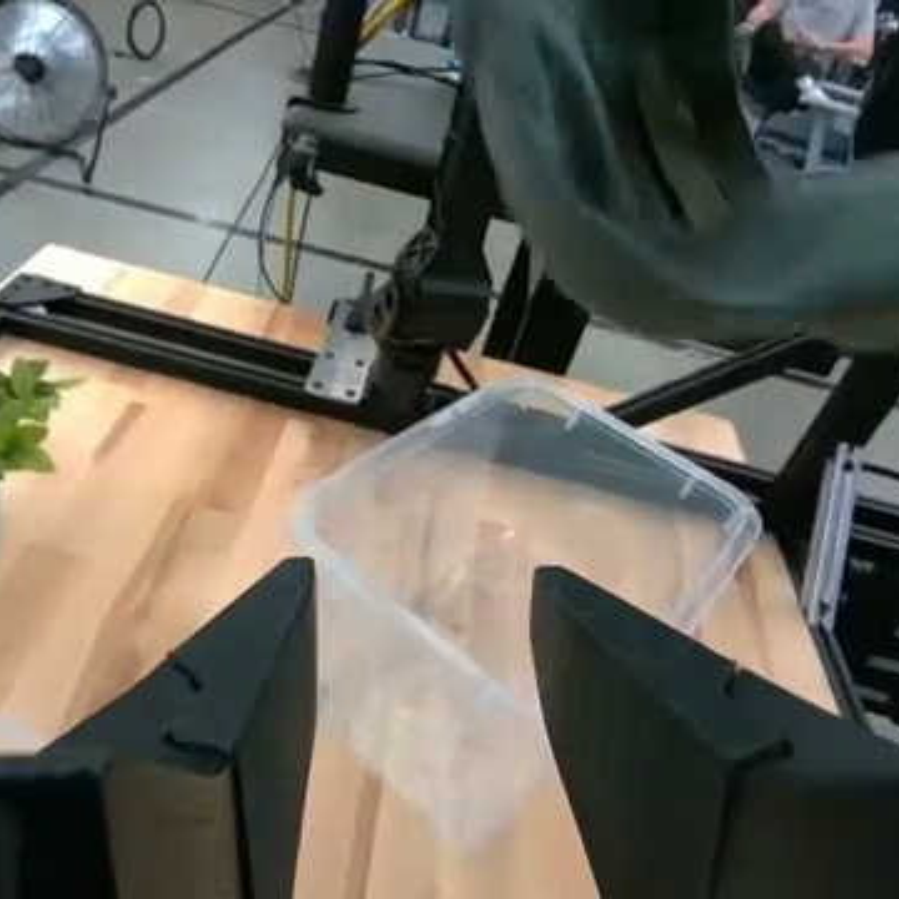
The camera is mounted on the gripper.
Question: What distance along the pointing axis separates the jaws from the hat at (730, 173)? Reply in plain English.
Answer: The forward offset of the hat at (730, 173) from the gripper's fingertips along the approach axis is 0.084 m.

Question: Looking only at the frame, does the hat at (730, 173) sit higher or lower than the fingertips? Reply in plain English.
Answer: In the frame, the hat at (730, 173) appears higher than the fingertips.

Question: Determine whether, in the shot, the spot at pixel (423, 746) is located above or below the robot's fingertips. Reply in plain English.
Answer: The spot at pixel (423, 746) appears below the robot's fingertips in the shot.

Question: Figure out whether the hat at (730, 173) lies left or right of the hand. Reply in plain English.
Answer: To bring the tool in line with the hat at (730, 173), nudge it right.

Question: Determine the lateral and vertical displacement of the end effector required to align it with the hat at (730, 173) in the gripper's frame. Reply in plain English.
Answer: Aligning the claw with the hat at (730, 173) in the gripper's own frame takes 0.068 m right and 0.054 m up.

